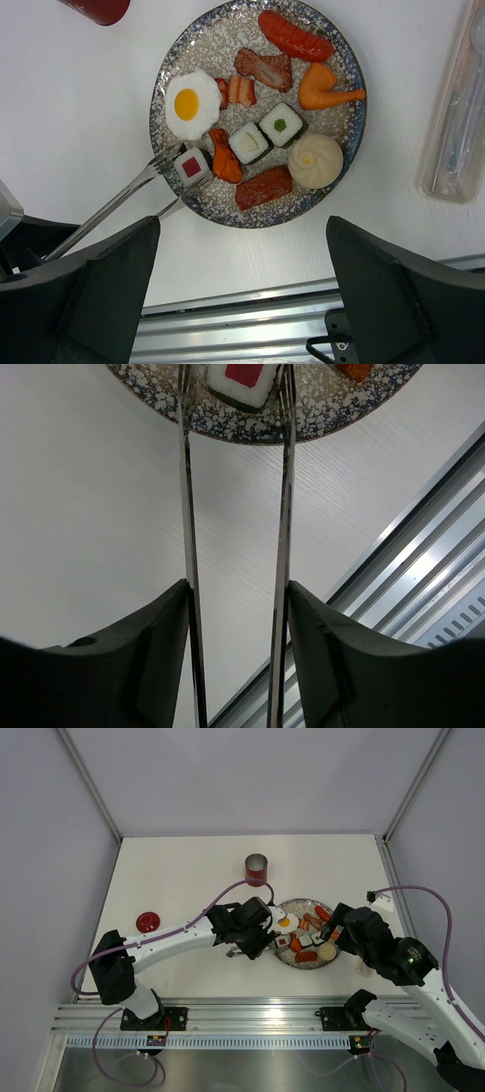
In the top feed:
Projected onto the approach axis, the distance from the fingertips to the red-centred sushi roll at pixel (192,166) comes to 17.5 cm.
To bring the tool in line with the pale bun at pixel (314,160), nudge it right.
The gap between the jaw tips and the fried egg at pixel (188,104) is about 26.3 cm.
